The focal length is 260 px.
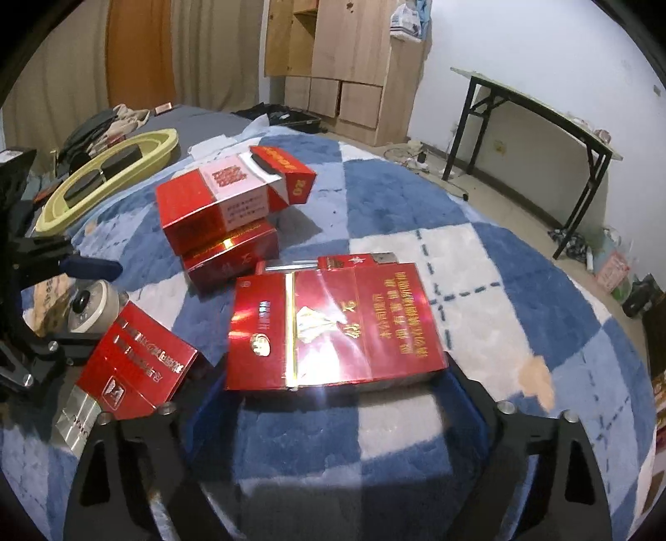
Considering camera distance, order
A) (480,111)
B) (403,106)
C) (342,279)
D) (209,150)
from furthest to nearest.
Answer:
(403,106), (480,111), (209,150), (342,279)

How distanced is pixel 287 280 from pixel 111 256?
0.501 ft

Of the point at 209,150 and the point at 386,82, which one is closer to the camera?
the point at 209,150

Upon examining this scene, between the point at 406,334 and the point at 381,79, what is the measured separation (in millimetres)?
1704

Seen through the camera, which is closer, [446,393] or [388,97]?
[446,393]

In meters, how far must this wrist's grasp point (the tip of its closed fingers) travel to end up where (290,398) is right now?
0.037

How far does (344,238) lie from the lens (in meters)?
0.167

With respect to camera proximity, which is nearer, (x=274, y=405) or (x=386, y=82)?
(x=274, y=405)

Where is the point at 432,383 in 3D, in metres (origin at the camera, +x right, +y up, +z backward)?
(0.044, -0.043, -0.104)

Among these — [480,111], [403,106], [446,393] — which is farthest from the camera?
[403,106]

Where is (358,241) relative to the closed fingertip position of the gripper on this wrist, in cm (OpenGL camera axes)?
(1.4, 6.5, -3.6)

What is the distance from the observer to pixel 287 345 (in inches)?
3.84

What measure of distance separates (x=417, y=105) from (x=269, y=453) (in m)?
2.034

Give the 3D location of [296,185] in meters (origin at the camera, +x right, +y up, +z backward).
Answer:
(-0.021, 0.057, -0.138)

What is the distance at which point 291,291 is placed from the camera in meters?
0.112

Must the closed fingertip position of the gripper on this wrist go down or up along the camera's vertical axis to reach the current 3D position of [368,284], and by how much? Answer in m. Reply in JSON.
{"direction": "up", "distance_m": 0.037}

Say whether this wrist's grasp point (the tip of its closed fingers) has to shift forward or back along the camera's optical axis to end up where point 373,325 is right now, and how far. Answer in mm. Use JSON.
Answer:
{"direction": "back", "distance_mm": 26}

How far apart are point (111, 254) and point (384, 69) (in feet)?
5.526

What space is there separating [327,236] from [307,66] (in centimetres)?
218.5

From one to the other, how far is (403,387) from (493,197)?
160.2cm

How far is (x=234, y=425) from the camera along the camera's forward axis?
0.090 meters

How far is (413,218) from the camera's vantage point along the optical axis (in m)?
0.184

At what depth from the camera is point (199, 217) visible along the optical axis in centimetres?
11.2

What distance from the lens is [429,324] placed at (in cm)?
10.3

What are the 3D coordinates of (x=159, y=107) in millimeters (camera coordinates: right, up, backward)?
(-510, 520, -492)

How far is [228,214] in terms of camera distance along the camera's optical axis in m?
0.122

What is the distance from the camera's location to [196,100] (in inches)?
55.19
